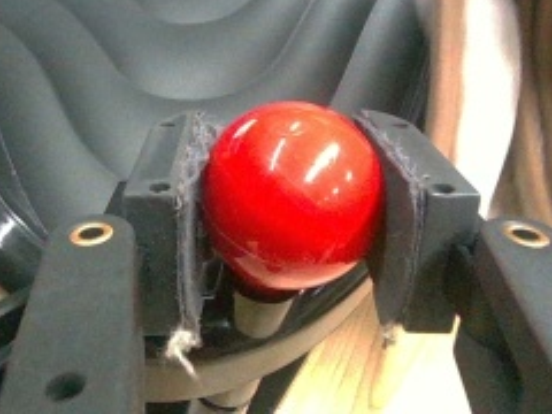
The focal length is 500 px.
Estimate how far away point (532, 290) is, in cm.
6.2
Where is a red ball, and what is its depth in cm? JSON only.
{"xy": [293, 194], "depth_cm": 8.0}
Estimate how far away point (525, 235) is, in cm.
7.4
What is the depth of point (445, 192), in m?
0.078
